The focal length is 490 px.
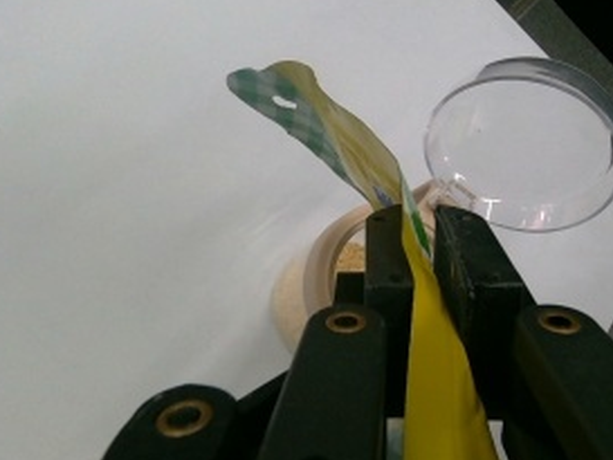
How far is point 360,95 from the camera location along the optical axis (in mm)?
347

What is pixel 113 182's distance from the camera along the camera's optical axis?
0.949ft

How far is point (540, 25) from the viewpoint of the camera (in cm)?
134.0

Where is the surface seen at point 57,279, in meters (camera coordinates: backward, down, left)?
(-0.270, 0.026, 0.127)

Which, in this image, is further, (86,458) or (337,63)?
(337,63)

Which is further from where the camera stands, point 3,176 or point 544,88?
point 3,176

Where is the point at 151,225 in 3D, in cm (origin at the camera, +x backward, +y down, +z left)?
(-28.9, -0.2, 8.6)

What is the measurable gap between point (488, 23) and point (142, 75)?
27.6 centimetres

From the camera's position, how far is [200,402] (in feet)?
0.210

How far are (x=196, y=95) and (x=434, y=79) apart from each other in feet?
0.579

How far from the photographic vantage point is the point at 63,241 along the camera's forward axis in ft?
0.904

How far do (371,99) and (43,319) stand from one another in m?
0.241

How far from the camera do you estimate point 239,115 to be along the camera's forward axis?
1.045 ft

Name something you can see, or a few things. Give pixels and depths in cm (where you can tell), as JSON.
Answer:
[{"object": "lid", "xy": [524, 144], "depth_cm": 19.2}, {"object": "jar", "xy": [331, 274]}]

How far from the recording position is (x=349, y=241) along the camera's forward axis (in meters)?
0.222

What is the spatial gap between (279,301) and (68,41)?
19.3cm

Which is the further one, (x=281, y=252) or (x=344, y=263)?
(x=281, y=252)

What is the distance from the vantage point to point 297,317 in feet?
0.954
